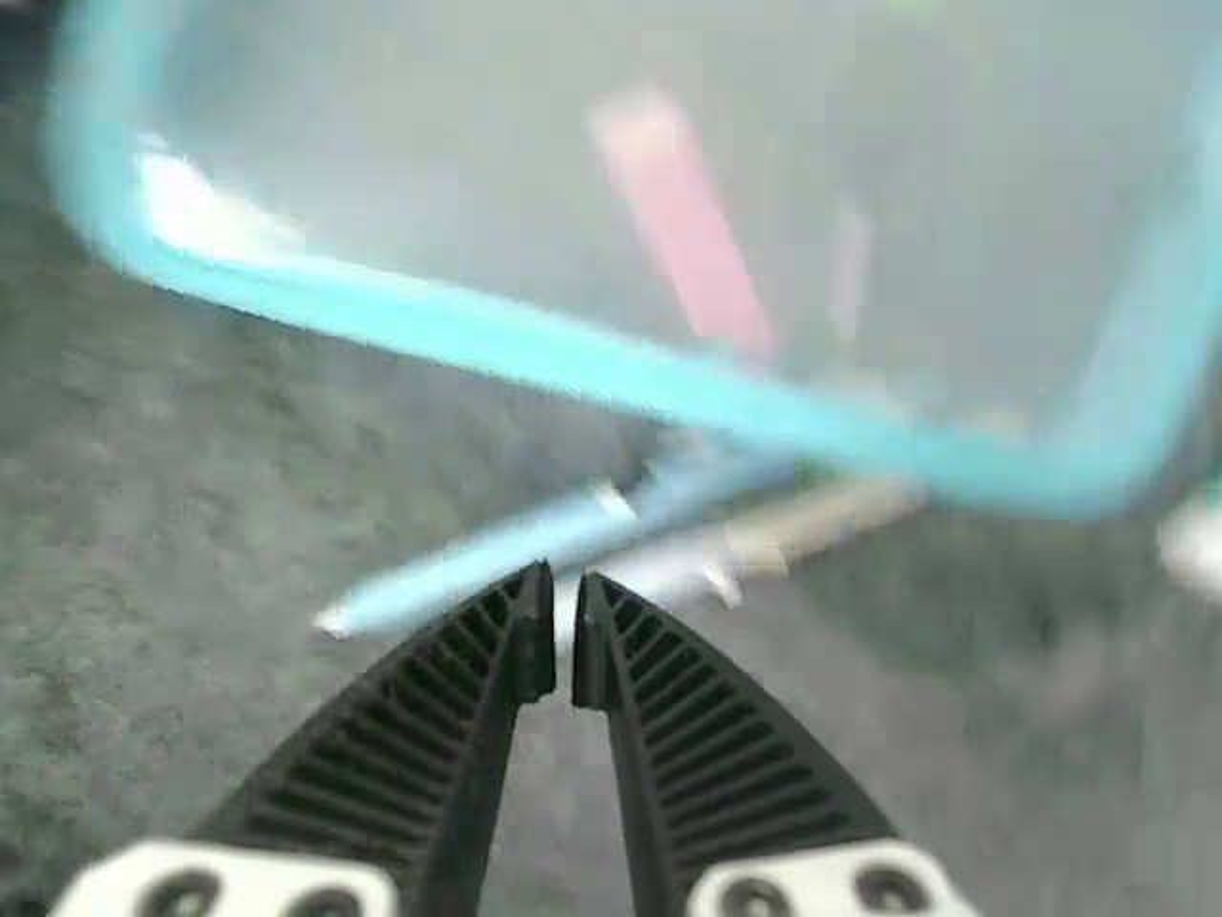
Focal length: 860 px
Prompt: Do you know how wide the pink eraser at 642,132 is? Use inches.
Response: approximately 0.7 inches

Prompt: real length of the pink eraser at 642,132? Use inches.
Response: approximately 2.3 inches

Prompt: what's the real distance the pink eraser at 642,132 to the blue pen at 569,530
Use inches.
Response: approximately 3.5 inches

